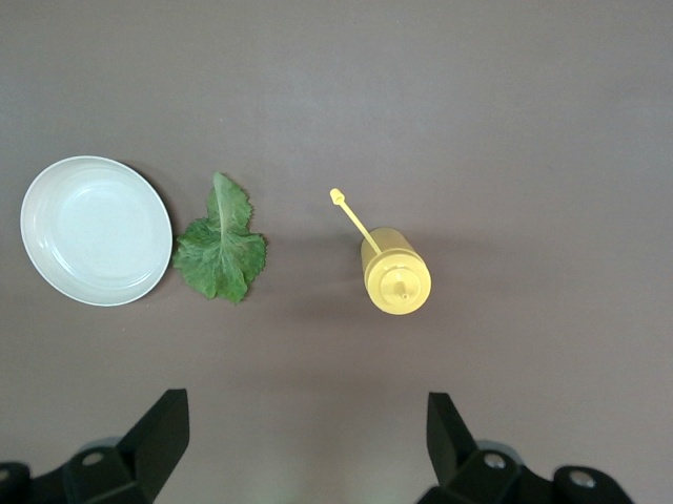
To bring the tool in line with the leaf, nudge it left.
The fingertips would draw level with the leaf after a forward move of 38cm.
